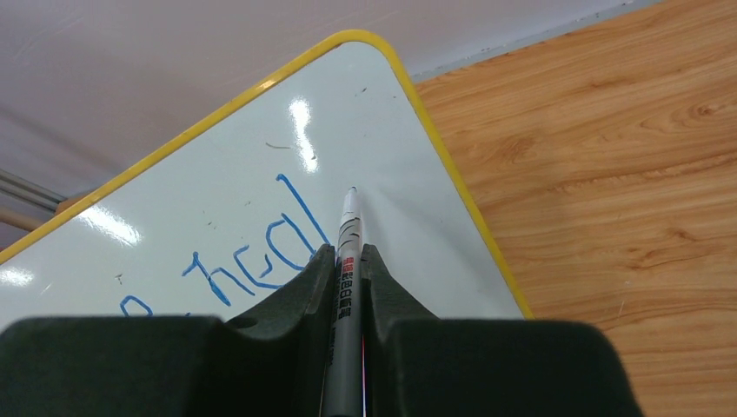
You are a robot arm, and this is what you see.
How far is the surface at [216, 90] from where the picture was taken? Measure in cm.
53.8 centimetres

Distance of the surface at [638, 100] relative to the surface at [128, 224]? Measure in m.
0.443 metres

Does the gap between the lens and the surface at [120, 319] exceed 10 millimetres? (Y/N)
Y

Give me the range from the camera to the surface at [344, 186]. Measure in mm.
208 millimetres

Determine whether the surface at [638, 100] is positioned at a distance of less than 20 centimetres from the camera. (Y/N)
N

